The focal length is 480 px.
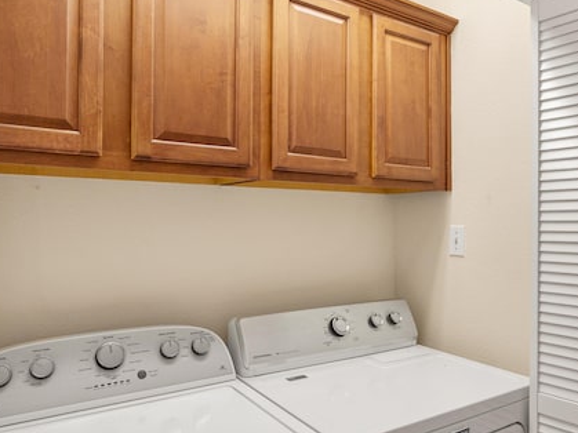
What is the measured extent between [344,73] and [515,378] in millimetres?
1263

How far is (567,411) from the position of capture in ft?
4.45

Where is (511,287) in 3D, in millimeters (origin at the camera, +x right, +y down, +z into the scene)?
(865, 276, 1791)

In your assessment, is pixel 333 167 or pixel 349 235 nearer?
pixel 333 167

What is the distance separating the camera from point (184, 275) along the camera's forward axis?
6.03ft

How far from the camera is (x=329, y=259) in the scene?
2161mm

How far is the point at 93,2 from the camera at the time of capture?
4.49 feet

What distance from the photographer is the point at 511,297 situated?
5.87 feet

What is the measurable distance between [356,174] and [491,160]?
566mm

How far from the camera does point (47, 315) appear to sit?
162 centimetres

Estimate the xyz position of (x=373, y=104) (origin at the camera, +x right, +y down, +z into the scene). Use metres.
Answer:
(0.33, -0.43, 1.84)

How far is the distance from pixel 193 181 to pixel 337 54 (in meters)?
0.70

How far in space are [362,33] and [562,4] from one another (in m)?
0.70

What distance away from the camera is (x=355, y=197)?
88.4 inches

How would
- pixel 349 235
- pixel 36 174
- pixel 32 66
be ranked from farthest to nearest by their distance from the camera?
pixel 349 235 → pixel 36 174 → pixel 32 66

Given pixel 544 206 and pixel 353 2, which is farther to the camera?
pixel 353 2

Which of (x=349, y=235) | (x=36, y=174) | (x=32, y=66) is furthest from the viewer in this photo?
(x=349, y=235)

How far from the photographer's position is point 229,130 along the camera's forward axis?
1545mm

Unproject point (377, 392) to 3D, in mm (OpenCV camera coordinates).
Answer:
(287, 569, 1519)

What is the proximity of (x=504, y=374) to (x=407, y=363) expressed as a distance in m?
0.36

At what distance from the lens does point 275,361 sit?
1.77 m

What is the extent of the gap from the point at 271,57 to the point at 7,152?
823 mm
